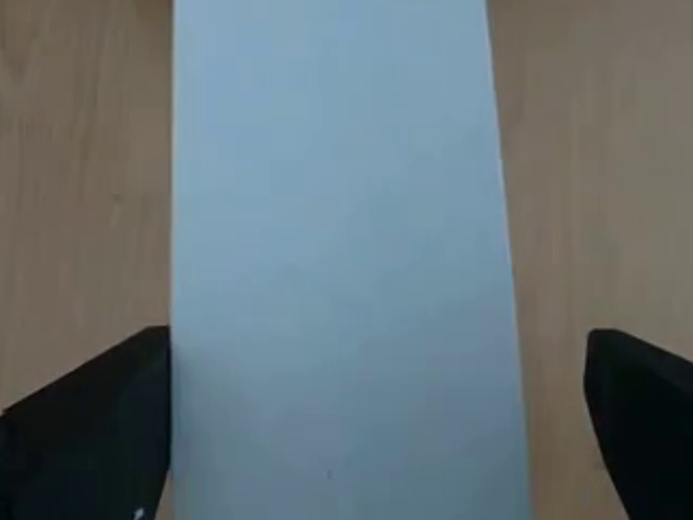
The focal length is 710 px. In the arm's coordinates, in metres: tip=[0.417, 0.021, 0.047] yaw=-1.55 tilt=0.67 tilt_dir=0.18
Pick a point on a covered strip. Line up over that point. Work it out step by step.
Covered strip: at (337, 281)
Where the gripper would land: (379, 359)
Gap right in the picture ≈ -0.005 m
Gap up in the picture ≈ 0.009 m
Picture right, in the arm's axes = (cos(yaw), sin(yaw)) = (cos(-1.55), sin(-1.55)) = (0.021, -1.000)
Picture up, in the arm's axes = (-sin(yaw), cos(yaw)) = (1.000, 0.021)
Move = gap right × picture right + gap up × picture up = -0.005 × (0.021, -1.000) + 0.009 × (1.000, 0.021) = (0.009, 0.005) m
Target = tip + move = (0.417, 0.021) + (0.009, 0.005) = (0.426, 0.026) m
Length of the move = √(0.009² + 0.005²) = 0.010 m
Already lined up (within 0.02 m)? 0.010 < 0.02, so yes
